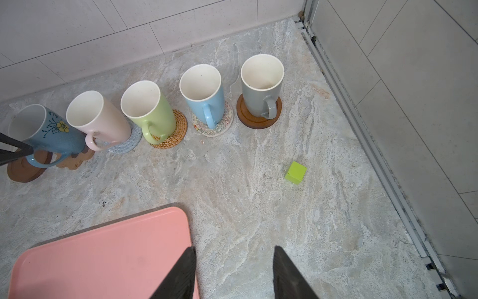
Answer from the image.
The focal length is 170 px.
The lateral correction needed for the small green cube seen at 295,173 is to the right.
The distance from the camera to the small green cube seen at 295,173 is 330 mm.
